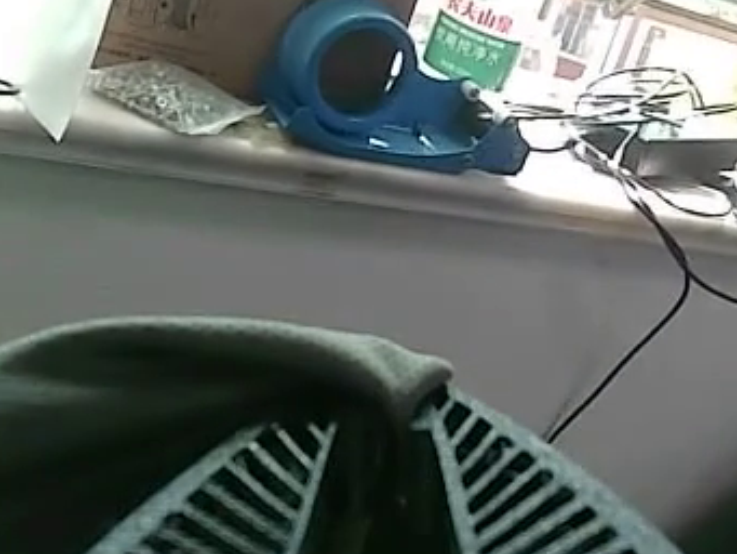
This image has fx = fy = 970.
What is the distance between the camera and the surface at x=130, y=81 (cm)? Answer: The camera is 49.1 cm from the surface at x=130, y=81.
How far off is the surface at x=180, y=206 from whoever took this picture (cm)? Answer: Estimated at 50.7 cm.
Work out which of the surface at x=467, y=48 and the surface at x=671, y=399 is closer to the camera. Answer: The surface at x=467, y=48 sits closer.
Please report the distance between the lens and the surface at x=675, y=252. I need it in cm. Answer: About 61.3 cm.
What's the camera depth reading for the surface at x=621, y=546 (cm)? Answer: The surface at x=621, y=546 sits about 9.5 cm away.
